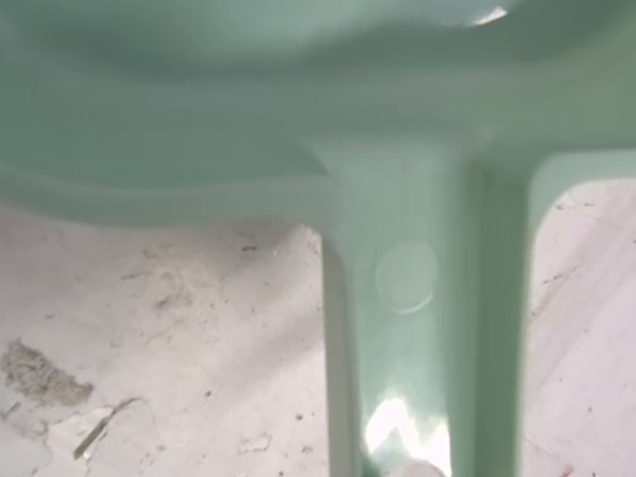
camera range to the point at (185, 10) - 9.0 cm
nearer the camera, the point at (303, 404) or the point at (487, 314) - The point at (487, 314)
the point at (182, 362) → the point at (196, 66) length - 6.0 cm
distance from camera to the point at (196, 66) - 9.3 cm
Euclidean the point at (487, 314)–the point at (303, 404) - 6.5 cm
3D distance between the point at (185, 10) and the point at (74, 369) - 7.0 cm
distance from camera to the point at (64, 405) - 12.4 cm
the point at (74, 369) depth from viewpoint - 12.1 cm
